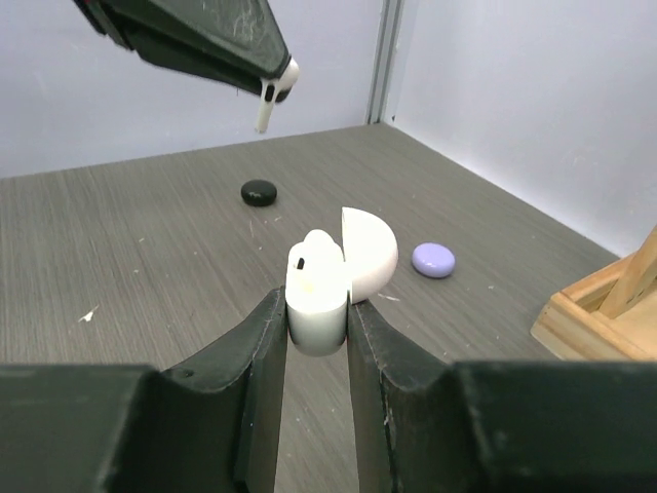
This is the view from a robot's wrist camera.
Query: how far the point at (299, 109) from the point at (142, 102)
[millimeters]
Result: 287mm
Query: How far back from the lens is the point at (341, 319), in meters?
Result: 0.127m
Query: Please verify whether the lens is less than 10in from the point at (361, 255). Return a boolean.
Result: True
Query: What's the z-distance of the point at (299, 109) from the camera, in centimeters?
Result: 78.6cm
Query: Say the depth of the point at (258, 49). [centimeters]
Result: 15.3cm
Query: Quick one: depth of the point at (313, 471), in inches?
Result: 11.0in
